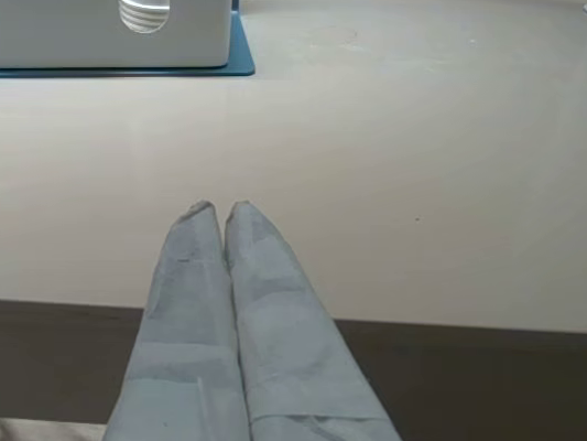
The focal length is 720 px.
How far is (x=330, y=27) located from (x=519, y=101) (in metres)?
0.200

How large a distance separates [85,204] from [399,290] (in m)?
0.185

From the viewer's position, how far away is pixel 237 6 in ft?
2.343

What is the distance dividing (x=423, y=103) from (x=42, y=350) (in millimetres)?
351

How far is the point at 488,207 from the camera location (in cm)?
45.6

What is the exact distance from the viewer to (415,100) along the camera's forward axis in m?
0.578

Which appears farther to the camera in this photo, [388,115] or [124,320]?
[388,115]

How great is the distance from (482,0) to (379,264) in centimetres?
50.0

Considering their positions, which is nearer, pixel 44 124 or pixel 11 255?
pixel 11 255

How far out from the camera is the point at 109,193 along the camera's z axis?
42.6 cm

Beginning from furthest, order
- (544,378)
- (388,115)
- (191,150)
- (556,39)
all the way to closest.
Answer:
(556,39), (388,115), (191,150), (544,378)

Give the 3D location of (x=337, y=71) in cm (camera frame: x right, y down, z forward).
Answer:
(3.3, -12.2, 61.9)

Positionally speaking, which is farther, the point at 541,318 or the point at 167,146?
the point at 167,146

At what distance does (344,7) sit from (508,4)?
0.554 ft

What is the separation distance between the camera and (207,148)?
48.5 cm

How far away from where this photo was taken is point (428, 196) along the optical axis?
0.459 metres

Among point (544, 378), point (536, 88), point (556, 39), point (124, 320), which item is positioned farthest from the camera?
point (556, 39)

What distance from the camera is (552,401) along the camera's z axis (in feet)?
1.300

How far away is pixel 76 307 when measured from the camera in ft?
1.113

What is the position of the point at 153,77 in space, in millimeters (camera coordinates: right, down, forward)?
(-114, -115, 577)

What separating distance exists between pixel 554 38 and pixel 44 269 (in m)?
0.545

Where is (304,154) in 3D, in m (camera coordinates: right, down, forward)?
(0.005, -0.043, 0.491)

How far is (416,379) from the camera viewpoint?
0.380m
